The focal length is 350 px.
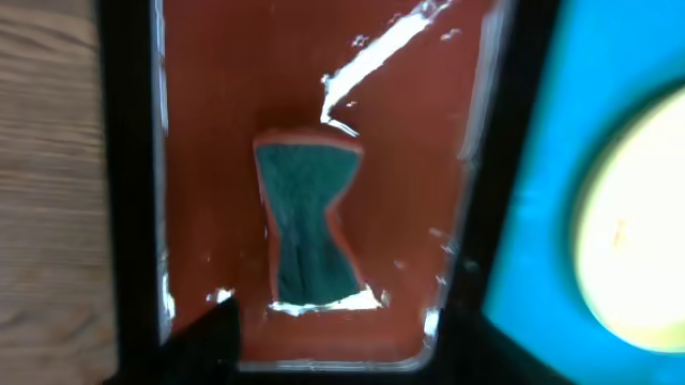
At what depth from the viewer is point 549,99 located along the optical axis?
197 millimetres

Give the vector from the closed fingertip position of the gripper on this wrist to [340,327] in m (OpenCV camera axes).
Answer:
(-0.001, 0.052, 0.126)

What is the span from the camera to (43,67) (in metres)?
0.165

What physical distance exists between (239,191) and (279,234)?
0.034 metres

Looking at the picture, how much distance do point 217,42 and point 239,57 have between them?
0.039ft

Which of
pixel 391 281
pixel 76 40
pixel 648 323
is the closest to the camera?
pixel 76 40

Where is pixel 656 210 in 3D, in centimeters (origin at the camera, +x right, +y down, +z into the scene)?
(20.5, 1.1, 22.5)

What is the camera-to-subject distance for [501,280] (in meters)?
0.228

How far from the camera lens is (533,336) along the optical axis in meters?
0.245

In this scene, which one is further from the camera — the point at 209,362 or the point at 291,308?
the point at 291,308

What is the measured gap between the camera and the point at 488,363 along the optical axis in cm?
6.8

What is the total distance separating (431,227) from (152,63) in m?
0.173

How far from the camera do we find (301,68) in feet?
0.576

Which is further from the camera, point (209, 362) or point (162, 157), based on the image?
point (162, 157)

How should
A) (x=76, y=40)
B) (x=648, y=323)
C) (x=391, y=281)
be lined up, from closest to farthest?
1. (x=76, y=40)
2. (x=391, y=281)
3. (x=648, y=323)

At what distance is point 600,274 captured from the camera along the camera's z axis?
0.234m

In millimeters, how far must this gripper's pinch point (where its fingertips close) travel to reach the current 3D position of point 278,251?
93

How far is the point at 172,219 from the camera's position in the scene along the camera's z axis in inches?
7.48

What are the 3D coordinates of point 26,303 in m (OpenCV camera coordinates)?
(-0.181, 0.063, 0.197)

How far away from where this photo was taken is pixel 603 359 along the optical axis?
0.258 m

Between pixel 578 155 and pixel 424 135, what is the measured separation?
0.327 ft

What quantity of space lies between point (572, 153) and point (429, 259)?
0.107 meters

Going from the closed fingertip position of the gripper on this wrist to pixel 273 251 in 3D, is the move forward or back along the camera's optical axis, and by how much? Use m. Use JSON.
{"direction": "forward", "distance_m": 0.088}

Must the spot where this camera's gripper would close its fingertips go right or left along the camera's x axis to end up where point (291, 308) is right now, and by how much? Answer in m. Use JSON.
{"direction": "left", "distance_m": 0.027}

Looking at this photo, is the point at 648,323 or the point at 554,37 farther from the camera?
the point at 648,323

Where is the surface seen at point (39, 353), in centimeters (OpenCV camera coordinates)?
(-18.3, 9.6, 20.6)

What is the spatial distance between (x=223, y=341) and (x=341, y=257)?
0.359 ft
